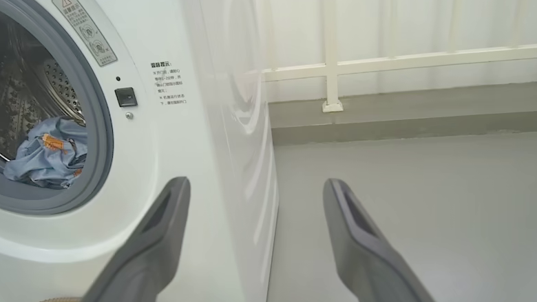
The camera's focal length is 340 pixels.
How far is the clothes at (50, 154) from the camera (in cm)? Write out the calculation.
True span: about 11.4 cm
Edges: (35, 184), (68, 119)
Span in the image = sqrt((68 - 35)^2 + (184 - 119)^2) = 73 px
Distance from the camera = focal length * true span / span in the image = 340 * 11.4 / 73 = 53.1 cm
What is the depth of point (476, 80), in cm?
125.1
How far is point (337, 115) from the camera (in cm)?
124.6
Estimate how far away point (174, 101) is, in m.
0.363
